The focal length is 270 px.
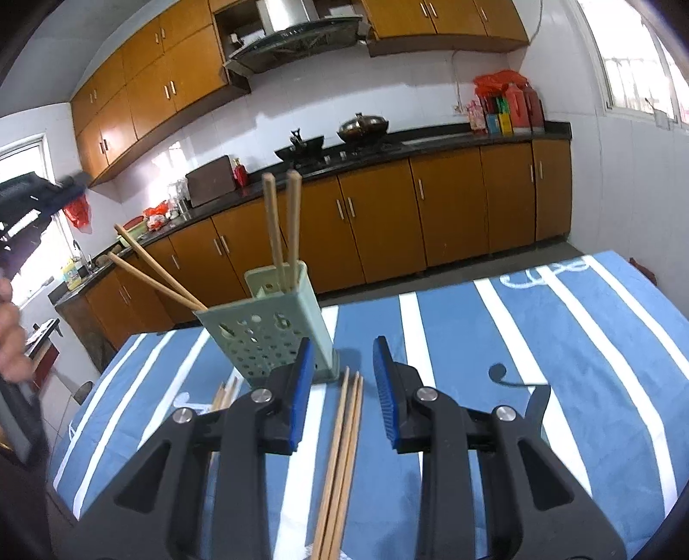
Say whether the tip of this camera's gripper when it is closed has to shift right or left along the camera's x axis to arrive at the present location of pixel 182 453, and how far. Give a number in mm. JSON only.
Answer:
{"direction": "left", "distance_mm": 45}

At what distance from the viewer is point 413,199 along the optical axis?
1.32m

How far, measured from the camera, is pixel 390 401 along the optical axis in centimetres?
8.0

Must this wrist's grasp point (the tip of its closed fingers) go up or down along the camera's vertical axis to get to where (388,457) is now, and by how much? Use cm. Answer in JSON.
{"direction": "down", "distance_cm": 13.3}

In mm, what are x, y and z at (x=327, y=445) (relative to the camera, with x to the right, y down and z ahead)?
(-16, 171, 238)

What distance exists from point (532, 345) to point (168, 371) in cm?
59.3

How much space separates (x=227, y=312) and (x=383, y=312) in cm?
24.0

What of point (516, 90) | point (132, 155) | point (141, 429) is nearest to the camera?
point (141, 429)

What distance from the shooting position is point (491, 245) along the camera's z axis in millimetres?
1444

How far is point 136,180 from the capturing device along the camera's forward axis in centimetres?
174.1

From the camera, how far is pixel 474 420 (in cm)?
7.0

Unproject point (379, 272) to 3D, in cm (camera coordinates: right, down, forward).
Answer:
(21.2, -5.3, 155.7)

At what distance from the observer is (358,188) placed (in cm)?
130.3

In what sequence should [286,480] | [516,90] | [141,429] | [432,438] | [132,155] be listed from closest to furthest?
[432,438], [286,480], [141,429], [516,90], [132,155]

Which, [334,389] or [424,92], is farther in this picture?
[424,92]

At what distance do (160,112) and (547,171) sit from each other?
8.243 feet

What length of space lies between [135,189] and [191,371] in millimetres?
2394

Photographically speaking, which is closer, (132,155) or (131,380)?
(131,380)

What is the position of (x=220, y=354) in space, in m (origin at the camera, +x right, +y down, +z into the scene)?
(-0.214, 0.129, 0.415)

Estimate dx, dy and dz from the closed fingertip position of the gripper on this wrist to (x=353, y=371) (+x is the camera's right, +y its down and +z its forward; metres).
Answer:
(0.012, 0.078, 0.193)

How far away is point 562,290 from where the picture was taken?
32.2cm

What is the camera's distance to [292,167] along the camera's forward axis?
1.54 m

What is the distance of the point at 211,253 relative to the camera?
1.48m

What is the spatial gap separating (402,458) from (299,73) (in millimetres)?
2055

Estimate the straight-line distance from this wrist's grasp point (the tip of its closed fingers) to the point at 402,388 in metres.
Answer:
0.05

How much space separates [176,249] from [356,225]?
45.49 inches

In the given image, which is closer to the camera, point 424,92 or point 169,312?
point 424,92
